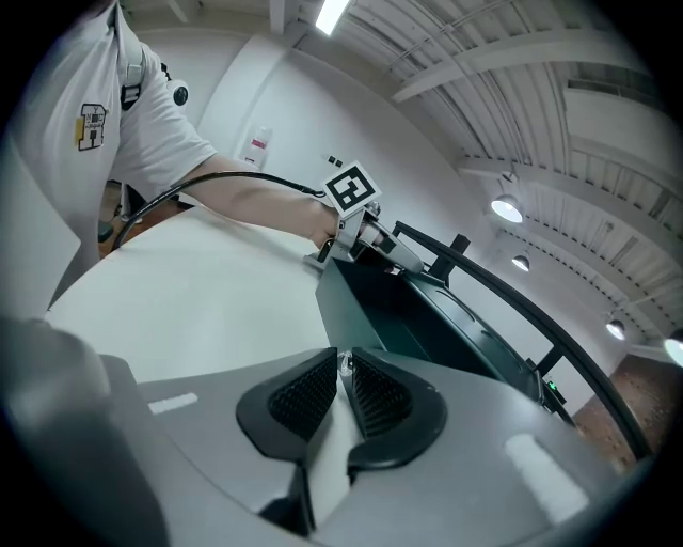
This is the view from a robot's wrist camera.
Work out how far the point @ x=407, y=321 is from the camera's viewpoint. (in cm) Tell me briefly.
Looks like 23.9cm.

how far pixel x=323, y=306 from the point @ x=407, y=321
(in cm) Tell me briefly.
14.0cm or so.

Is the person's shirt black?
No, it's white.

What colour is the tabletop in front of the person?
White

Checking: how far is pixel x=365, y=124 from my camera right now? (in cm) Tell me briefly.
It's roughly 188.4cm from the lens.

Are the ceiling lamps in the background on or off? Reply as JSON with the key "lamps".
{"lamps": "on"}

